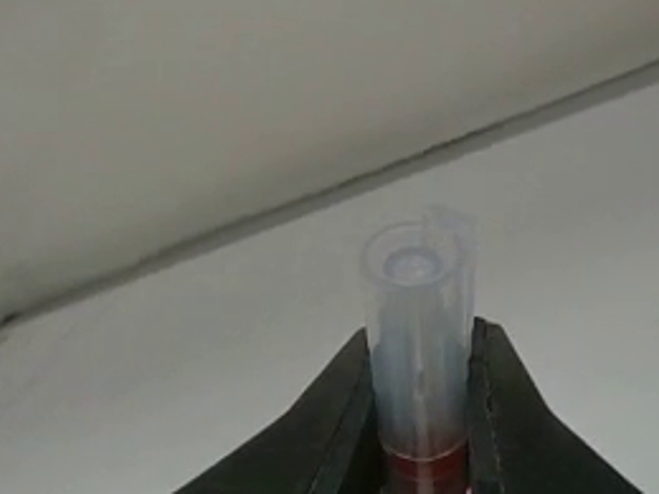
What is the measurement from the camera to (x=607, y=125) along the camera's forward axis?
552mm

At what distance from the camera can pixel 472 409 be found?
10.8 cm

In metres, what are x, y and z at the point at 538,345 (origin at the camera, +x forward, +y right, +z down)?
(0.502, 0.106, 0.050)

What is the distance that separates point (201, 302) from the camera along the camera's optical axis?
2.470 ft

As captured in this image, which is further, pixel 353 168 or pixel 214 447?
pixel 353 168

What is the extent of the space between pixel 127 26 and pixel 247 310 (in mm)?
205

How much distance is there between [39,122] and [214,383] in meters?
0.226

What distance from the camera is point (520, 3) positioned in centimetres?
55.5

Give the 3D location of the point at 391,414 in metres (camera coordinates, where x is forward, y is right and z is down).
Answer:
(0.126, 0.008, 0.021)

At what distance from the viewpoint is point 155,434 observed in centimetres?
70.4

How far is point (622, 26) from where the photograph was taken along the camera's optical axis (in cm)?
55.4

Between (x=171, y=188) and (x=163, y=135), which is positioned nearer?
(x=163, y=135)

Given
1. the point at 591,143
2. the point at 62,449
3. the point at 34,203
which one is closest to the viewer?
the point at 591,143

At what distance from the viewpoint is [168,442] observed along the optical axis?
2.265ft

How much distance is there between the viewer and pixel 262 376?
0.655 metres

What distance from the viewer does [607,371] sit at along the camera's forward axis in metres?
0.465

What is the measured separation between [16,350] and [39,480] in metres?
0.178

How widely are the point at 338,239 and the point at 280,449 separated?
580mm

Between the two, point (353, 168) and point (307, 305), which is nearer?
point (307, 305)

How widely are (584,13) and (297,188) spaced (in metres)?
0.273

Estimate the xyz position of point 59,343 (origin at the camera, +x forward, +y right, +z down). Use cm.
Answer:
(87.8, -22.3, 8.0)

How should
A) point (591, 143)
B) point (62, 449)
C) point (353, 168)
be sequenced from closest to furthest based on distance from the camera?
point (591, 143)
point (353, 168)
point (62, 449)

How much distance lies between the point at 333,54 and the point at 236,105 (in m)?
0.090
